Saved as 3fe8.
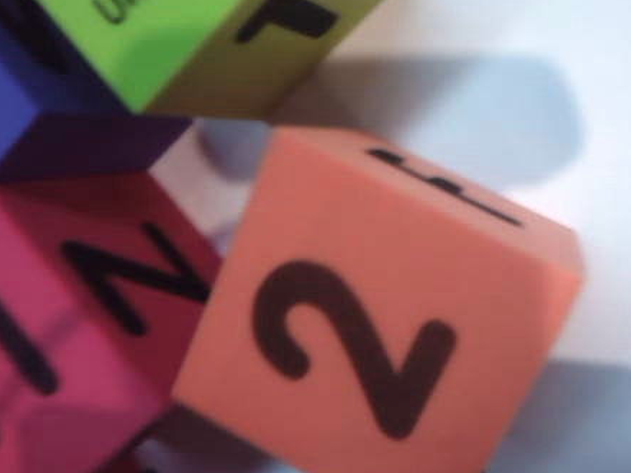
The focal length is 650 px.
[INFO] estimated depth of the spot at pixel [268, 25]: 0.111 m
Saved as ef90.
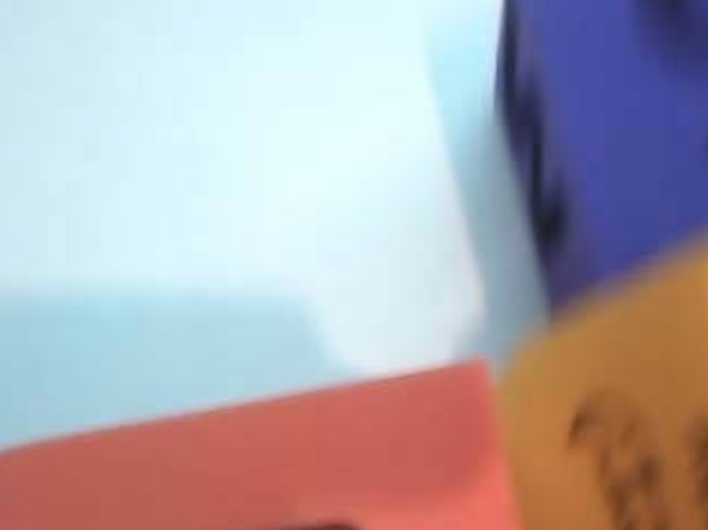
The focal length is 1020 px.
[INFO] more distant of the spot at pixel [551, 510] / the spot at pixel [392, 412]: The spot at pixel [551, 510]
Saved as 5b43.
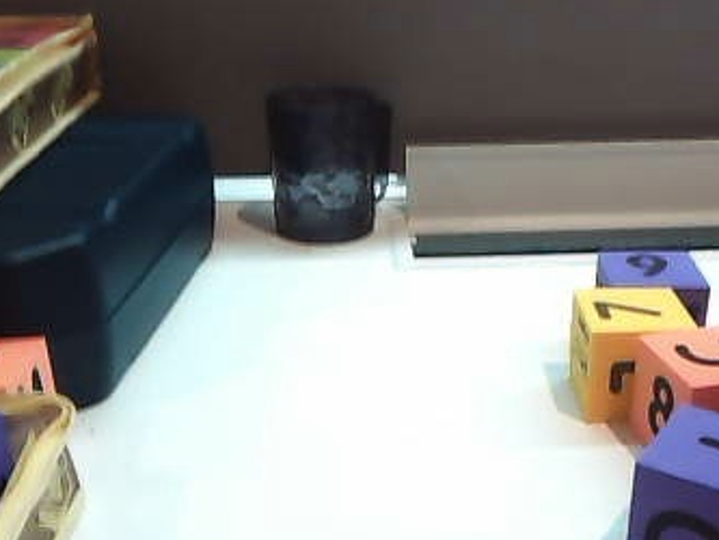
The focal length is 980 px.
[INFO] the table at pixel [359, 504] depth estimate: 0.414 m
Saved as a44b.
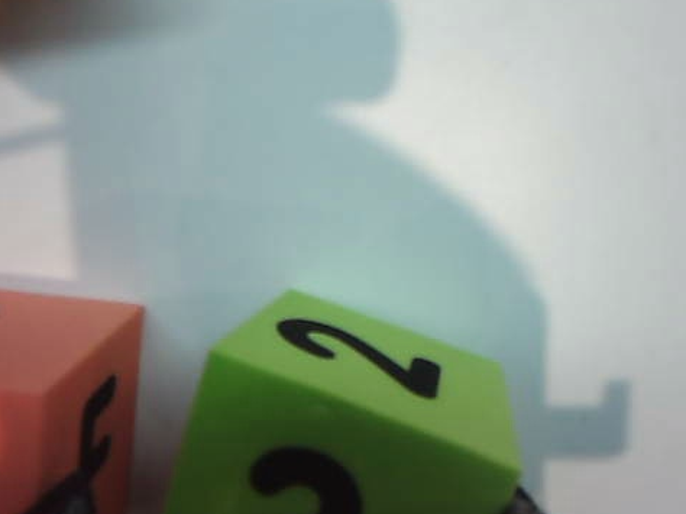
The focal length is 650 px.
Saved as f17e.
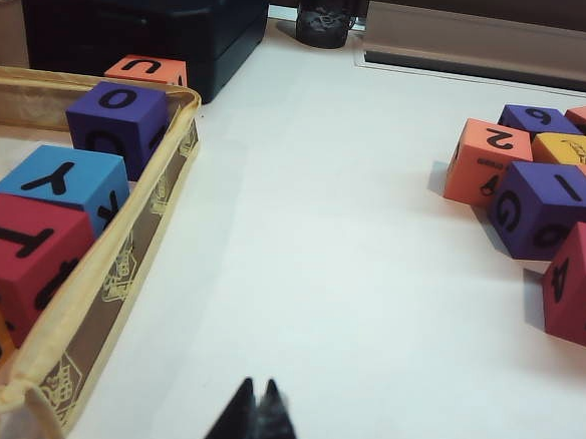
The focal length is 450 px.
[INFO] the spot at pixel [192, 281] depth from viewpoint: 0.275 m
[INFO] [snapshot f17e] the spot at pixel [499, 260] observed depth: 0.319 m
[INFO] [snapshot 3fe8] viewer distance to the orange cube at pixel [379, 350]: 0.097 m
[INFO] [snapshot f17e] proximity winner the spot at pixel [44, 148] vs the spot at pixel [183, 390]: The spot at pixel [183, 390]
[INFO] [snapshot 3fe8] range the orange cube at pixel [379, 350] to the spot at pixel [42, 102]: 0.070 m
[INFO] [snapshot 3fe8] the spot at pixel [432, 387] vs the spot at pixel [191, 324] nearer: The spot at pixel [432, 387]
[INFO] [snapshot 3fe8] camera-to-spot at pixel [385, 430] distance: 0.098 m
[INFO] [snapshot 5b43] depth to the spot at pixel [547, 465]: 0.434 m
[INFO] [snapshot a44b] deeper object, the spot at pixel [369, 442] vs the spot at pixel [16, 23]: The spot at pixel [16, 23]
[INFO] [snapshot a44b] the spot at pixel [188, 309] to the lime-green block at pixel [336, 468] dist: 0.066 m
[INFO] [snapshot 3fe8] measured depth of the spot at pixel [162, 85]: 0.105 m
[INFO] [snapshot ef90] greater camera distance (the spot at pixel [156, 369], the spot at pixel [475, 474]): The spot at pixel [156, 369]
